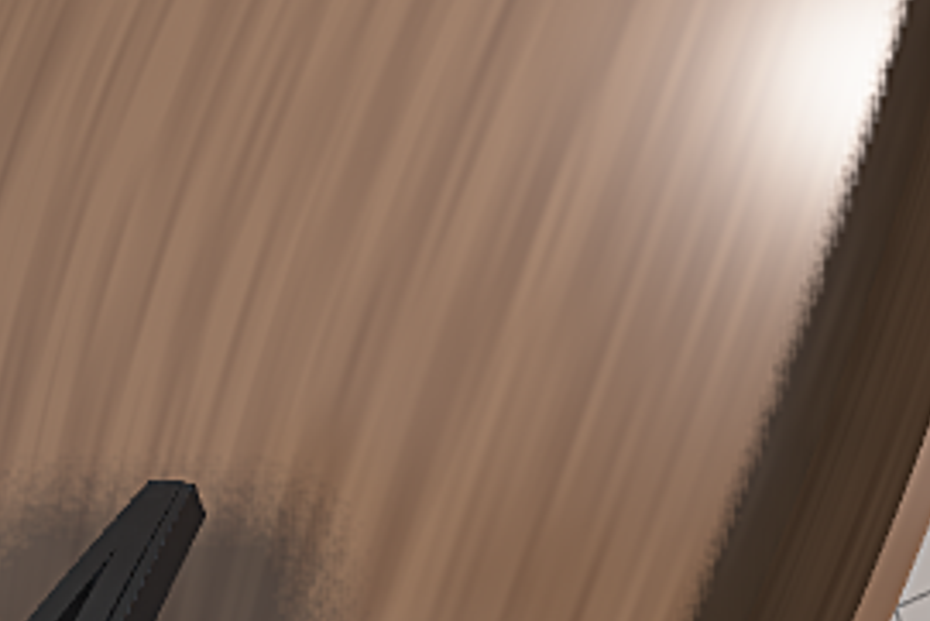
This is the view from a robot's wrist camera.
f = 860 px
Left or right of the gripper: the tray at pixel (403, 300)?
Left, that's it.

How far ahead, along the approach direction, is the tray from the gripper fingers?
0.031 m forward.

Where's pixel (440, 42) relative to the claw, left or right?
Left for pixel (440, 42).

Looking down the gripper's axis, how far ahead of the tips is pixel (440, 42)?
0.046 m ahead.

